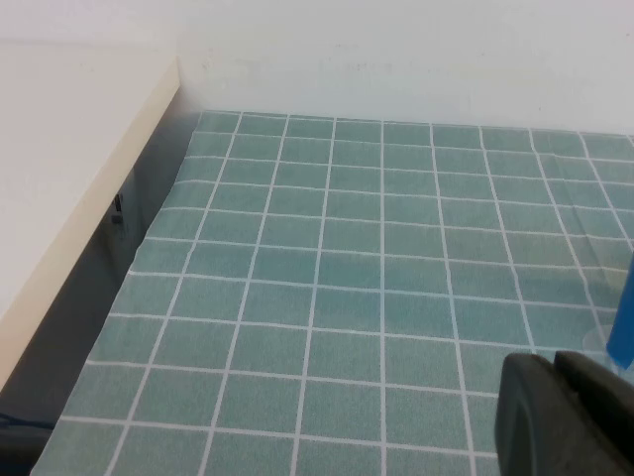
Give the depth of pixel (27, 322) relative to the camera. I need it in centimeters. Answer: 34.9 cm
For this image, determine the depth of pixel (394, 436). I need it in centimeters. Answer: 33.4 cm
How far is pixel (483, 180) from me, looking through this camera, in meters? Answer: 0.531 m
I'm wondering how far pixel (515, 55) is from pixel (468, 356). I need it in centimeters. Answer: 31.8 cm
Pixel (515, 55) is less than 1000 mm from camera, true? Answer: yes
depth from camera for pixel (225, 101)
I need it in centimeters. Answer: 61.3 cm
